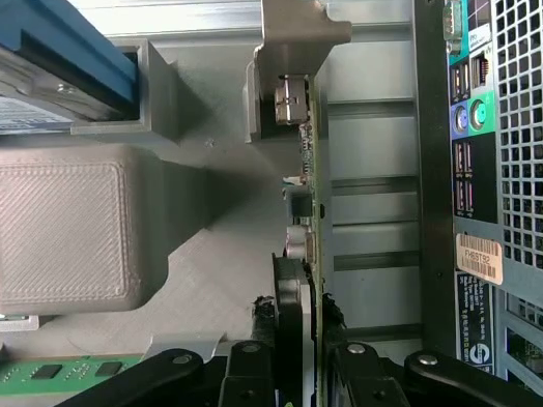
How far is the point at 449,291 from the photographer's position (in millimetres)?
201

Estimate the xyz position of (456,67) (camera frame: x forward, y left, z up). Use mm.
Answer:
(184, -85, 62)

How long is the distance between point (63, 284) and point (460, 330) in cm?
19.2

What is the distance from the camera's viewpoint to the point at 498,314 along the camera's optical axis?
196mm

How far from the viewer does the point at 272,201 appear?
0.21 m

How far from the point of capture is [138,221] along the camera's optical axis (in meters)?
0.07

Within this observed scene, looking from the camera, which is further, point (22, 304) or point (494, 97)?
point (494, 97)

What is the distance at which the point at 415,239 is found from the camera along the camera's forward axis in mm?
215

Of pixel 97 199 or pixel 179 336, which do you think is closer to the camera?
pixel 97 199

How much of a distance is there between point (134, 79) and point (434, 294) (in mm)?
171

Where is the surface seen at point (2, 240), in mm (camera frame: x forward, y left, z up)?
(68, 45, -6)

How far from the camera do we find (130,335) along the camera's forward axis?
0.690 ft

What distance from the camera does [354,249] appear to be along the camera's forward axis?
216 mm

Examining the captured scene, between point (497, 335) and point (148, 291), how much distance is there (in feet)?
0.61

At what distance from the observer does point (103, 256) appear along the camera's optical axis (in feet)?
0.23

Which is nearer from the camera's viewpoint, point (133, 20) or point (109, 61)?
point (109, 61)

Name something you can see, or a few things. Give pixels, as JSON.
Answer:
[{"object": "gpu", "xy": [308, 199]}]

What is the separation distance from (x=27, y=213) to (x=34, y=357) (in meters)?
0.18
